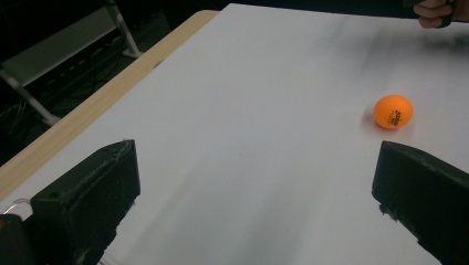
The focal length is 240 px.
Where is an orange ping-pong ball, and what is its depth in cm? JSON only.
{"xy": [393, 113], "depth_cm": 26.8}
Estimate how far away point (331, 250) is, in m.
0.214
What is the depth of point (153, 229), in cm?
25.1
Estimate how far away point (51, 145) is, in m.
0.388
